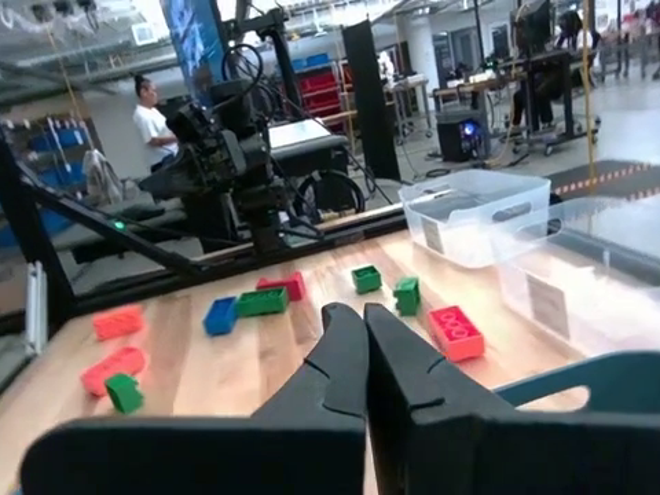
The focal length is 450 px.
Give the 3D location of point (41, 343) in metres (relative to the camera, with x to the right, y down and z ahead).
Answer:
(-0.424, 0.141, 0.639)

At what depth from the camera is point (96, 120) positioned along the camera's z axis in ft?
14.625

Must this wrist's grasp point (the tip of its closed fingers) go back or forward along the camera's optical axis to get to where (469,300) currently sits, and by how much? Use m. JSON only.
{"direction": "forward", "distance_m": 0.393}

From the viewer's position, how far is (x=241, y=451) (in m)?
0.036

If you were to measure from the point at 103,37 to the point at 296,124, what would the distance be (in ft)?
13.164

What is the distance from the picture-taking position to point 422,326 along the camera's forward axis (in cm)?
47.2

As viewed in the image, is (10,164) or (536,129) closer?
(10,164)

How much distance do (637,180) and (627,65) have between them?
285.5 centimetres

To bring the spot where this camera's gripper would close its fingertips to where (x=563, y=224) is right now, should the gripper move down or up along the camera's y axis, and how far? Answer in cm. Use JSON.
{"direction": "up", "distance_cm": 4.7}

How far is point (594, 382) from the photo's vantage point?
0.246 m

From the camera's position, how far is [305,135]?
4.035 feet

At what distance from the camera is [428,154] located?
193.94 inches

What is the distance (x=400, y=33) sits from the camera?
4.876m

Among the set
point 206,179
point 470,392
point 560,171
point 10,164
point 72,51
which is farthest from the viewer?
point 72,51

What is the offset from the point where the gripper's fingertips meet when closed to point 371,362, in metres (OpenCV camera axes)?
(0.001, 0.002, -0.025)

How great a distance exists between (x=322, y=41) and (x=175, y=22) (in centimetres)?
373.9

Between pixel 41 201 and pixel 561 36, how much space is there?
16.239 ft

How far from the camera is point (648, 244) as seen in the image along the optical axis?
45.5 cm

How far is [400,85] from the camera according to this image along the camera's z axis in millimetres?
4920

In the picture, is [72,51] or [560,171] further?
[72,51]

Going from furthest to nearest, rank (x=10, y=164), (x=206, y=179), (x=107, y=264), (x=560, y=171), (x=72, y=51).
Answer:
(x=72, y=51) → (x=560, y=171) → (x=107, y=264) → (x=10, y=164) → (x=206, y=179)

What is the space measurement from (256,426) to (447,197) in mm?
746

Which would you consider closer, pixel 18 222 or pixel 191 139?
pixel 191 139

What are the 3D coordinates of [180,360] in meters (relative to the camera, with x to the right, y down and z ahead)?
(-0.173, 0.132, 0.512)

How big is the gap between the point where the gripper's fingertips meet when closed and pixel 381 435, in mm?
31

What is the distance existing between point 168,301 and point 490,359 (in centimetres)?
51.0

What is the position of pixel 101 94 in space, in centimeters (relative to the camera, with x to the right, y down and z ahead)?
(-231.3, -154.6, 443.5)
